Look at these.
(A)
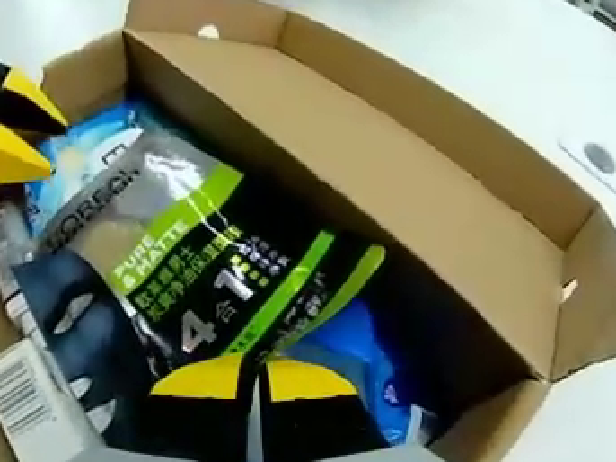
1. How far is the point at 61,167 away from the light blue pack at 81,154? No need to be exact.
17 mm
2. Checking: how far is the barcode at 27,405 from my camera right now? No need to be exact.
97 mm
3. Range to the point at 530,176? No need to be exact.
211 mm
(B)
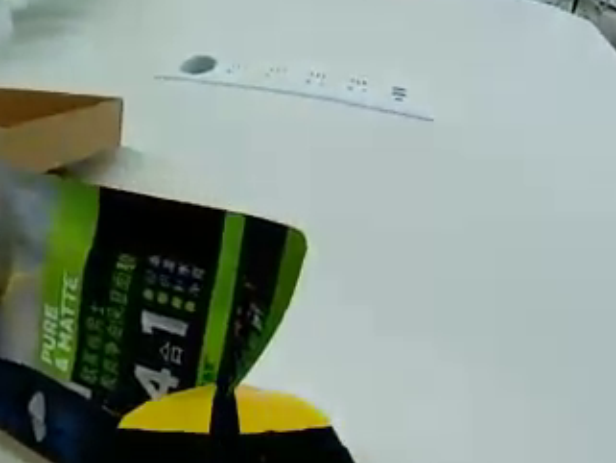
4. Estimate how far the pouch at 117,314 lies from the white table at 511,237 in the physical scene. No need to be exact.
262 mm
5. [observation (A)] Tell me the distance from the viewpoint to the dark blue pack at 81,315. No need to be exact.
136 mm
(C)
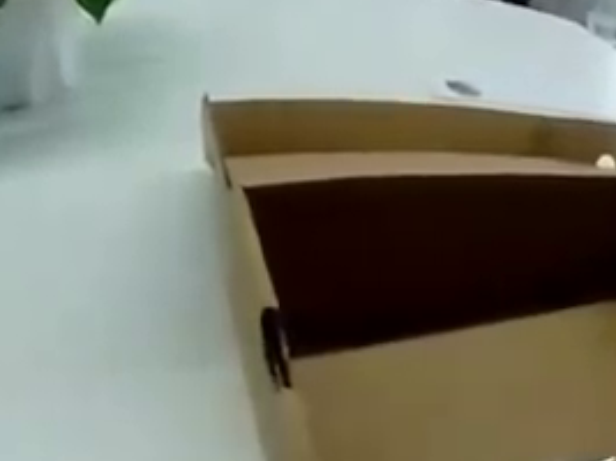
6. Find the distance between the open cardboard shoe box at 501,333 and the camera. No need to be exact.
260 mm
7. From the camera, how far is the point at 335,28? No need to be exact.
649 mm
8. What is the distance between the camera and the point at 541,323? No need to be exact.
268 mm
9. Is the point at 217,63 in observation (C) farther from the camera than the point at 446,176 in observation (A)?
Yes
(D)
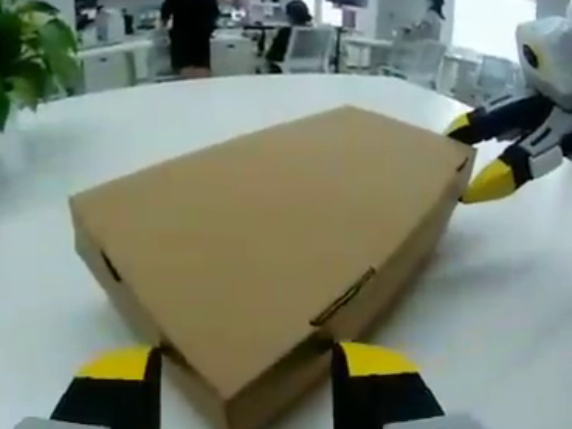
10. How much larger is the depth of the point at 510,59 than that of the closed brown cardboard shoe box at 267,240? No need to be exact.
3494 mm
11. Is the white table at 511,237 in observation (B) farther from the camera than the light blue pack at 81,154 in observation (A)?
Yes
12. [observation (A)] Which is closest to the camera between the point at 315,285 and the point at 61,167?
The point at 315,285
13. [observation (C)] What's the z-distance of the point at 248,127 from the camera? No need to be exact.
334 mm
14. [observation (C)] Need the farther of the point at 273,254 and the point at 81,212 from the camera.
The point at 81,212
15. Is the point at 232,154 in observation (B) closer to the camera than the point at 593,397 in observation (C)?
No
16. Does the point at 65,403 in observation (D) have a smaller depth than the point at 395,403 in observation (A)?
Yes
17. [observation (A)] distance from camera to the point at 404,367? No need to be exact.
135 mm
